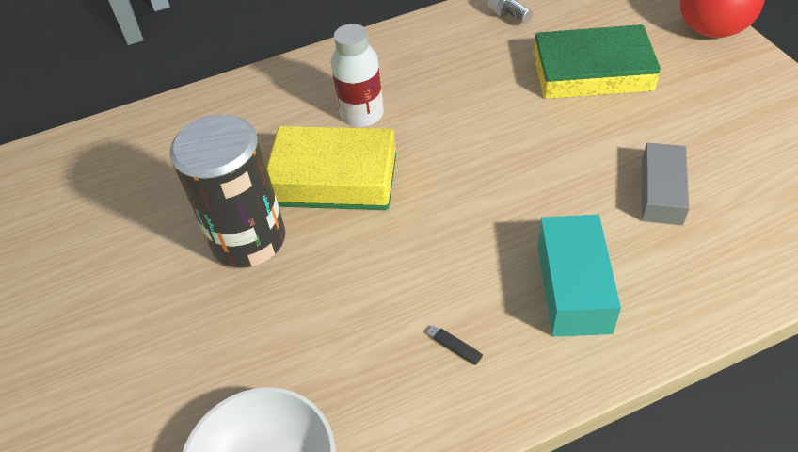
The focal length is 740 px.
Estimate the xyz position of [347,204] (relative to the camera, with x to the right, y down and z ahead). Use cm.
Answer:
(-4.6, -1.9, 65.8)

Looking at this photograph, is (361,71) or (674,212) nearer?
(674,212)

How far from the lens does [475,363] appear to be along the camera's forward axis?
55.6cm

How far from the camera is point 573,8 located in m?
0.822

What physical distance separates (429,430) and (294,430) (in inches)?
3.80

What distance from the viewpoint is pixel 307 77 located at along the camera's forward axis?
77.9 centimetres

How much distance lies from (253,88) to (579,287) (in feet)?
1.344

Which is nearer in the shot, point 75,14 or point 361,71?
point 361,71

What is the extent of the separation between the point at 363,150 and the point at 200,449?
286 millimetres

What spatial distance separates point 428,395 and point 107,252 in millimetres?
313

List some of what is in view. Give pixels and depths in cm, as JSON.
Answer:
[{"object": "block", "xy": [664, 184], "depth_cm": 62.6}, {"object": "bottle", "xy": [357, 77], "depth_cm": 67.9}]

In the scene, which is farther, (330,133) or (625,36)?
(625,36)

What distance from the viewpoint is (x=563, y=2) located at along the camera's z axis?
83.0 cm

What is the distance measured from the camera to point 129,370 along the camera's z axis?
576mm

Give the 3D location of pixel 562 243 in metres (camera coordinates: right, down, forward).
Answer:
(0.127, 0.014, 0.577)

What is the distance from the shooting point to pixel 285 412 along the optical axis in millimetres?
530

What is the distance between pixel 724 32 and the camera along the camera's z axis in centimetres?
74.4

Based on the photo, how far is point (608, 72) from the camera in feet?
2.330
